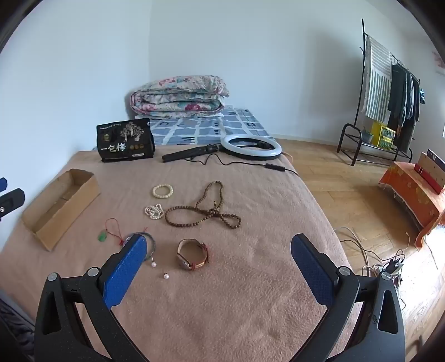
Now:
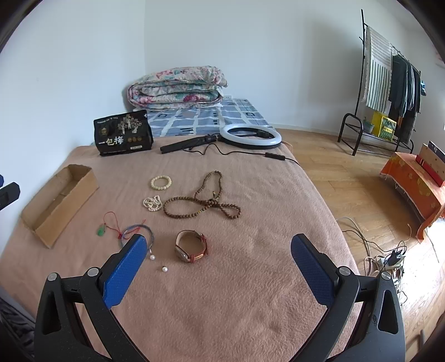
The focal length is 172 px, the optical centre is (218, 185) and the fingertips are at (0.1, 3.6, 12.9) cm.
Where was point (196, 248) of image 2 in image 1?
[197, 257]
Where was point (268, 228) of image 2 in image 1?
[268, 238]
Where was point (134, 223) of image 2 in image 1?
[136, 230]
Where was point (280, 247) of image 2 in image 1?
[279, 256]
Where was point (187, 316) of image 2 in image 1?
[188, 322]
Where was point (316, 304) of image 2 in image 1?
[314, 311]
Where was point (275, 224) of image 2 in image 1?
[275, 234]
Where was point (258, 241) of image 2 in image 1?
[258, 250]
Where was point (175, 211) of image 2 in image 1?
[176, 219]
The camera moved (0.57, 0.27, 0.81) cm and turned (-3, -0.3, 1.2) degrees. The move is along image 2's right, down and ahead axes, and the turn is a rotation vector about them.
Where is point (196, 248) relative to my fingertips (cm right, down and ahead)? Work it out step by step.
Match in image 1: (197, 257)
Lens distortion: small
With the camera's turn undone = (197, 257) rotated by (3, 0.3, -1.2) degrees = (200, 247)
Shift in x = 200 − 196 = 4 px, too small to triangulate
Depth by eye ≈ 28.6 cm
Right of the camera ≈ -3.9 cm
Down from the camera ≈ 11.2 cm
From the fingertips = (right, down, depth) − fingertips = (-3.9, 11.2, 28.6) − (0.1, 3.6, 12.9) = (-4.0, 7.6, 15.7) cm
Between the fingers? no
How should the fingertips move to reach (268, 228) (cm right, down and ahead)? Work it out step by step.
Match in image 1: (268, 238)
Lens distortion: small
With the camera's turn undone = (268, 238) rotated by (3, 0.3, -1.2) degrees = (269, 227)
Shift in x = 269 − 268 = 1 px, too small to triangulate
Depth by eye ≈ 32.3 cm
Right of the camera ≈ 9.9 cm
Down from the camera ≈ 8.7 cm
From the fingertips = (right, down, depth) − fingertips = (9.9, 8.7, 32.3) − (0.1, 3.6, 12.9) = (9.8, 5.1, 19.4) cm
Between the fingers? no
